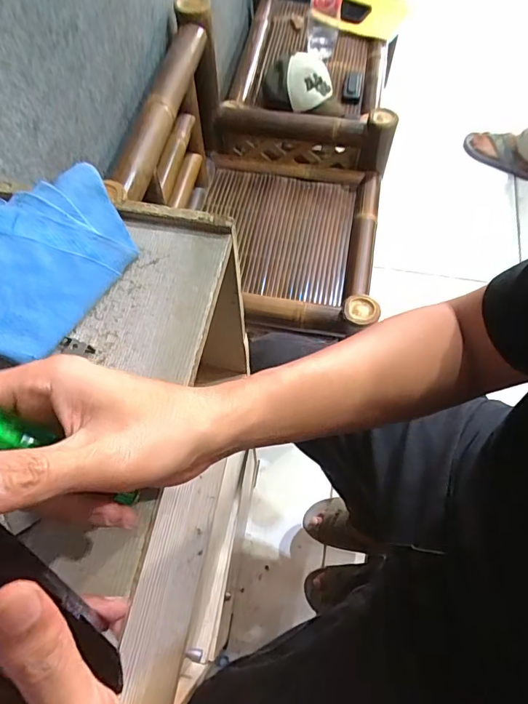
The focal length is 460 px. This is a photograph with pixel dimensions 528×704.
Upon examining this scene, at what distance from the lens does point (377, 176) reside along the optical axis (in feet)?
3.805

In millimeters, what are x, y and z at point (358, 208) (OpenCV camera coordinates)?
(236, -360, 1142)

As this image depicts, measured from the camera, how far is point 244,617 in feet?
3.394

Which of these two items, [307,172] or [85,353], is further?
[307,172]

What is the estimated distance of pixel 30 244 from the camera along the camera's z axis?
306 mm

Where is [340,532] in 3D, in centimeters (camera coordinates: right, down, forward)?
(16.2, 38.5, 97.1)

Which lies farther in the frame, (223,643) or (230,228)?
(223,643)

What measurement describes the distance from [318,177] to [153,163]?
52.0cm

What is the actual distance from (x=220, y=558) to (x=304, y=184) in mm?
905

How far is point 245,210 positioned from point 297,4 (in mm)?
780

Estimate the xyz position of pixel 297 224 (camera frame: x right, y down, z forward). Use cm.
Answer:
(8.4, -32.3, 115.3)

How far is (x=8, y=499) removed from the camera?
0.571 ft

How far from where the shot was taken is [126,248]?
33.7 centimetres

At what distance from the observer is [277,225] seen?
113.7cm

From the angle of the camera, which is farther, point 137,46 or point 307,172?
point 307,172

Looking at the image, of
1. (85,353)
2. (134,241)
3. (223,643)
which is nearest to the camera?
(85,353)

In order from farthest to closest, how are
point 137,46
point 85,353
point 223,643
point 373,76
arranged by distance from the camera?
1. point 373,76
2. point 223,643
3. point 137,46
4. point 85,353

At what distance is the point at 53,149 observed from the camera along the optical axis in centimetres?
64.9

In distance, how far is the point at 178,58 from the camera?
0.899 m

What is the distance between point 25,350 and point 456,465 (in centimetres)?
47.9

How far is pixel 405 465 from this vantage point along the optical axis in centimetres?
58.3

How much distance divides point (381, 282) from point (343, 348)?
1131 mm

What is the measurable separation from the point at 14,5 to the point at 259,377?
22.39 inches
